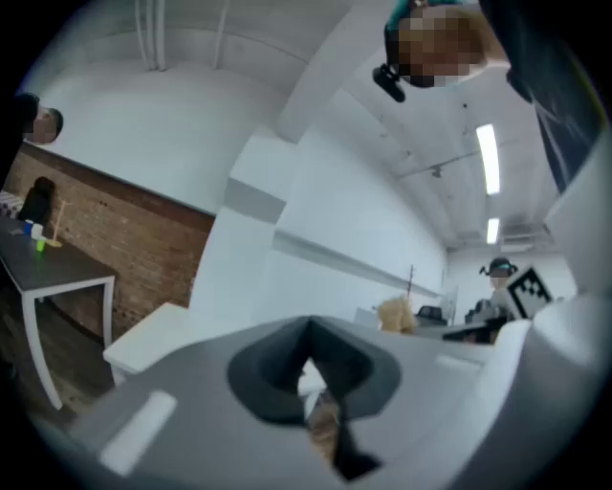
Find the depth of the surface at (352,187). About 153.8cm.
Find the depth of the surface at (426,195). About 225.0cm.
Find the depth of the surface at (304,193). About 121.2cm.
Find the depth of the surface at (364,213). About 158.6cm.
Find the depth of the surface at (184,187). About 77.2cm.
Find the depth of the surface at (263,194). About 86.3cm.
